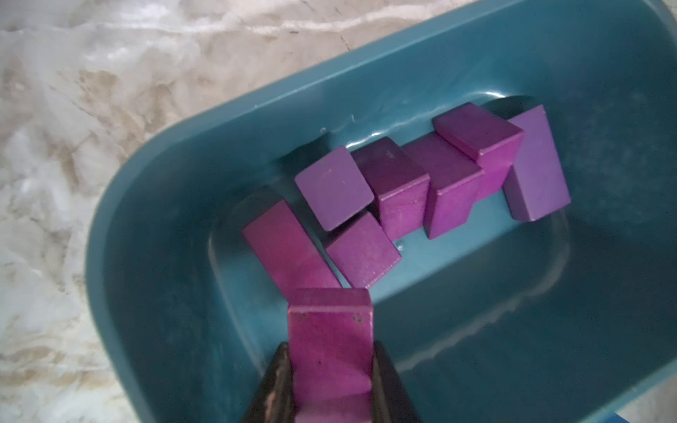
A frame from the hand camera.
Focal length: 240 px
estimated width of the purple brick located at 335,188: 2.8 cm.
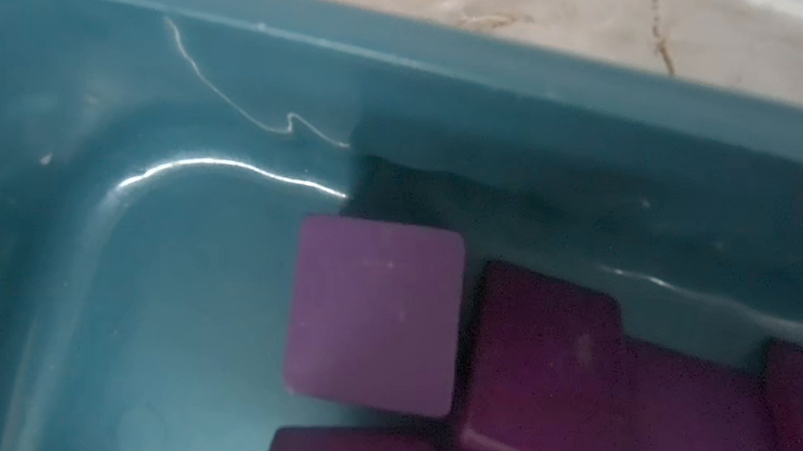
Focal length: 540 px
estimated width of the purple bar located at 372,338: 2.9 cm.
